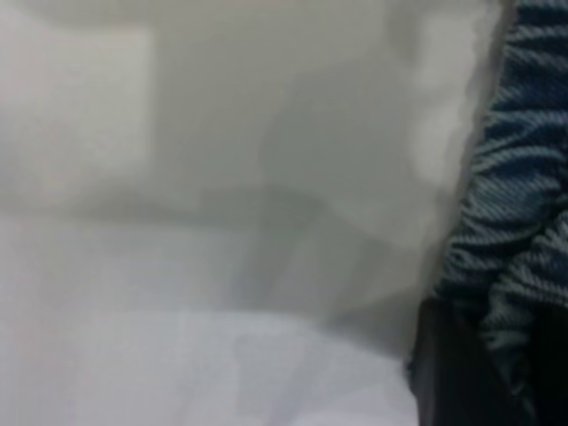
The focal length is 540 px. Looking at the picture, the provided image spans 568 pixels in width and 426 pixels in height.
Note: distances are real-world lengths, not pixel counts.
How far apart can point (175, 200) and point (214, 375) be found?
0.147 feet

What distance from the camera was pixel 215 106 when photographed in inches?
3.96

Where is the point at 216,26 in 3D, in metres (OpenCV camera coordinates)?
(-0.013, -0.034, 0.096)

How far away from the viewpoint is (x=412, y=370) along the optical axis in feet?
0.436

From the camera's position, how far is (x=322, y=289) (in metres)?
0.124

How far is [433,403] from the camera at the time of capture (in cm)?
8.6

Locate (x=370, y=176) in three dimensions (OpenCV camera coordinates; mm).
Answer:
(17, -9, 116)

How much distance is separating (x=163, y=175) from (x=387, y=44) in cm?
5.0

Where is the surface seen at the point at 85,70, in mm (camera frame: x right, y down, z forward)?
(-35, -26, 95)

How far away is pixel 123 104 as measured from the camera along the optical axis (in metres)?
0.099

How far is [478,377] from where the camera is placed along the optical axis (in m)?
0.094

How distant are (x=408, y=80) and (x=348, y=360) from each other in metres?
0.068

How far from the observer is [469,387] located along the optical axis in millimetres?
90

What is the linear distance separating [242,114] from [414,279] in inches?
2.28

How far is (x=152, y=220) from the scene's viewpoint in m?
0.107

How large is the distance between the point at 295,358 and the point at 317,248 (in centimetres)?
2.9

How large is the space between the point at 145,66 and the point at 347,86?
0.124ft

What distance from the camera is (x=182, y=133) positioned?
102 mm
